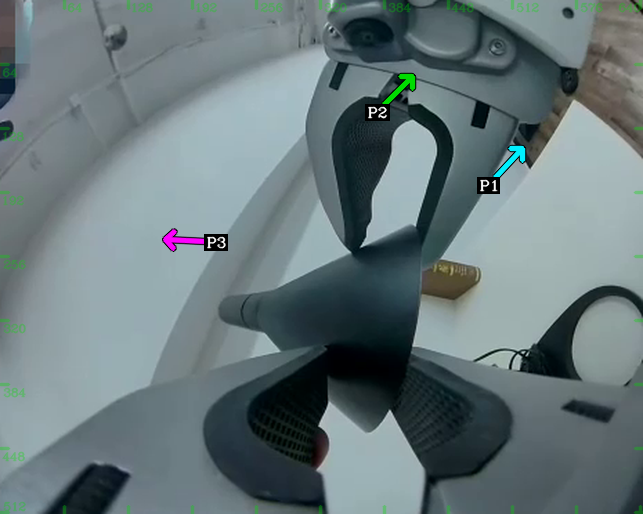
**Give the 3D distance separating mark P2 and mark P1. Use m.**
2.088 metres

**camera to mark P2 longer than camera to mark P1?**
nope

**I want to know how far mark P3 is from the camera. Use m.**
0.614 metres

